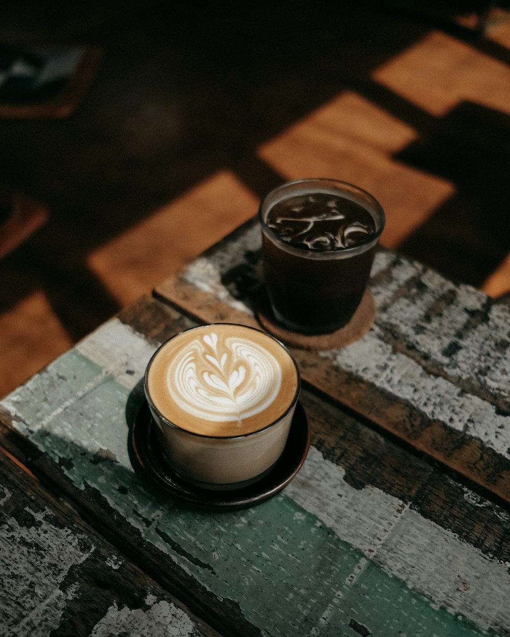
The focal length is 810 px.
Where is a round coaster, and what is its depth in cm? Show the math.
Position in the image: (218, 498)
Edges: (134, 461), (300, 468)
Size in pixels = √((300 - 134)² + (468 - 461)²) = 166 px
Actual size ≈ 10.5 cm
Distance = focal length · actual size / size in pixels = 810 · 10.5 / 166 = 51.2 cm
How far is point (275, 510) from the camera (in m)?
0.51
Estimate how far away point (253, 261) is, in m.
0.67
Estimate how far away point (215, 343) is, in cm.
52.7
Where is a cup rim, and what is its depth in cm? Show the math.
Position in the image: (221, 437)
Edges: (143, 387), (300, 383)
Size in pixels = √((300 - 143)² + (387 - 383)²) = 157 px
Actual size ≈ 9.4 cm
Distance = focal length · actual size / size in pixels = 810 · 9.4 / 157 = 48.5 cm
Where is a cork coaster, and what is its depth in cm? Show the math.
Position in the image: (324, 339)
Edges: (264, 328), (373, 322)
Size in pixels = √((373 - 264)² + (328 - 322)²) = 109 px
Actual size ≈ 8.2 cm
Distance = focal length · actual size / size in pixels = 810 · 8.2 / 109 = 60.9 cm
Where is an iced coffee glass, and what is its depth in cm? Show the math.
Position in the image: (317, 251)
Edges: (308, 333), (326, 179)
Size in pixels = √((326 - 308)² + (333 - 179)²) = 155 px
Actual size ≈ 11.3 cm
Distance = focal length · actual size / size in pixels = 810 · 11.3 / 155 = 59.1 cm
